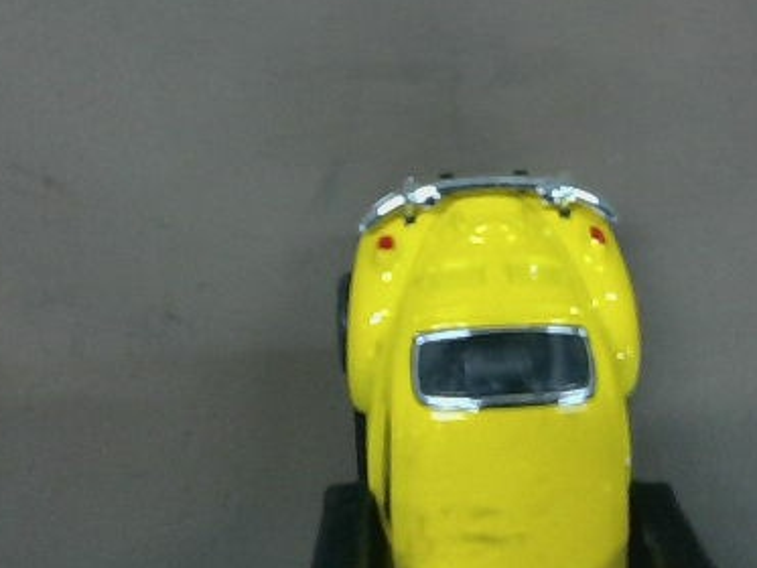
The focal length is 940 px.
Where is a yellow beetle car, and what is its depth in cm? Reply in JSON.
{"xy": [494, 325], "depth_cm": 13.9}
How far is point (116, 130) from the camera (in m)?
0.165
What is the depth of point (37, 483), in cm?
18.0
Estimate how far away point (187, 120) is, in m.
0.165
